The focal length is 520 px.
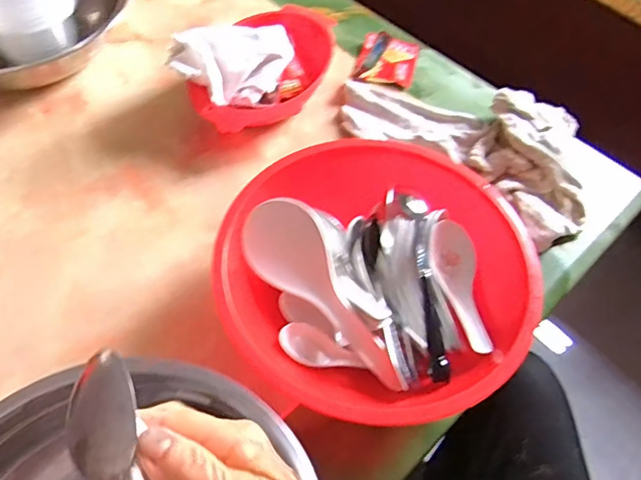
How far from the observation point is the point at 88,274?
0.484 metres

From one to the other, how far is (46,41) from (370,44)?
388 millimetres

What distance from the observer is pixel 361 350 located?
407 mm

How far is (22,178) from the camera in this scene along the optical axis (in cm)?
53.7

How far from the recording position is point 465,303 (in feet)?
1.435

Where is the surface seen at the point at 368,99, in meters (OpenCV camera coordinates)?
(0.056, -0.164, 0.610)

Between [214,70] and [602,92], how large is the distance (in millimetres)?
773

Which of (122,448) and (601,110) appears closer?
(122,448)

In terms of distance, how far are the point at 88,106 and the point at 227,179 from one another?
0.198 metres

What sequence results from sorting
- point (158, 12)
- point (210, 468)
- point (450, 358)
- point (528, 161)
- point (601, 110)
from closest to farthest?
point (210, 468) → point (450, 358) → point (528, 161) → point (158, 12) → point (601, 110)

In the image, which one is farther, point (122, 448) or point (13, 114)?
point (13, 114)

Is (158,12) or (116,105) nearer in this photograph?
(116,105)

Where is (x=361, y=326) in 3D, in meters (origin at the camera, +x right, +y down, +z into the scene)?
(0.032, 0.067, 0.404)

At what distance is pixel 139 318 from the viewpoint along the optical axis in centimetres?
46.5

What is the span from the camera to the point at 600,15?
34.38 inches

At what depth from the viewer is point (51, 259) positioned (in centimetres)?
49.0

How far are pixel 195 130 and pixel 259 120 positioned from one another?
82mm

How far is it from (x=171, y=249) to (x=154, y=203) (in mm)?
58

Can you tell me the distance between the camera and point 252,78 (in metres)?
0.576

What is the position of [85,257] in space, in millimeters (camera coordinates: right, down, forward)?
(-221, 17, 492)

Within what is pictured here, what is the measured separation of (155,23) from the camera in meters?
0.688

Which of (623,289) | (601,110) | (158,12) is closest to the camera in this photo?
(158,12)
